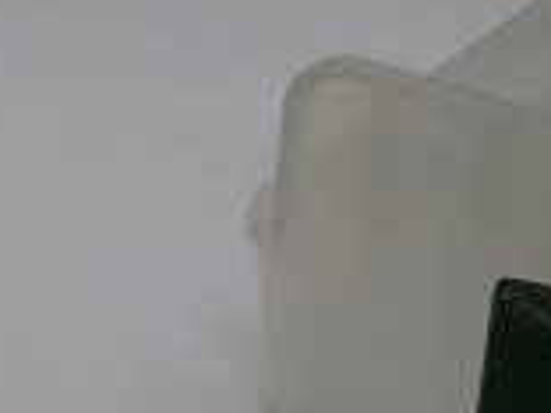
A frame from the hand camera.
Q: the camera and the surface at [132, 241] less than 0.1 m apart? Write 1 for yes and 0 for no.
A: 0
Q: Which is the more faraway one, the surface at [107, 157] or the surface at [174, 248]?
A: the surface at [107, 157]
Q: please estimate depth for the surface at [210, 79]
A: approximately 0.327 m
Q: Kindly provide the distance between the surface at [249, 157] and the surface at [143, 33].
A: approximately 0.123 m
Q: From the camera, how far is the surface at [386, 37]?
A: approximately 0.371 m
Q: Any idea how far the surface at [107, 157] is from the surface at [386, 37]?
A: approximately 0.159 m
